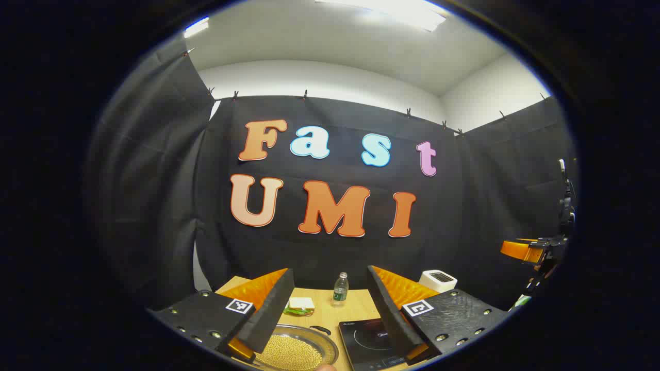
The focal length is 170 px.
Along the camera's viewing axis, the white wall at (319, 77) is 48.9 in out.
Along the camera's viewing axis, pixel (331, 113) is 33.9 in out.
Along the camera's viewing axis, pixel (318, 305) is 22.3 in out.
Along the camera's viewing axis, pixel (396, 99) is 50.4 in out.
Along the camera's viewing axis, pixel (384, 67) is 49.2 in out.
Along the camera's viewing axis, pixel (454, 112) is 47.0 in out.
